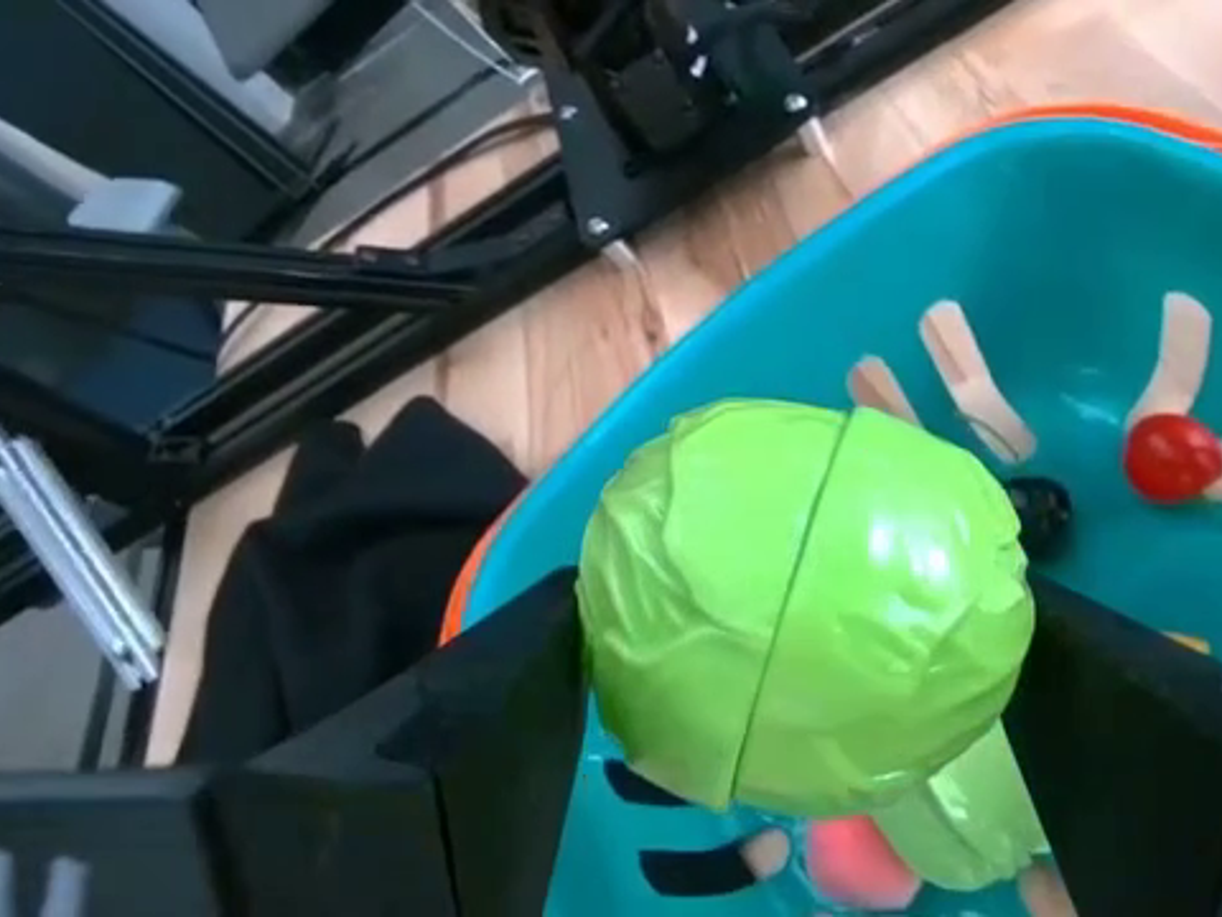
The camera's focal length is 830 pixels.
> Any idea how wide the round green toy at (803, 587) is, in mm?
Roughly 49 millimeters
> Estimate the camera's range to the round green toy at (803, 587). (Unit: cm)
Roughly 8.0 centimeters
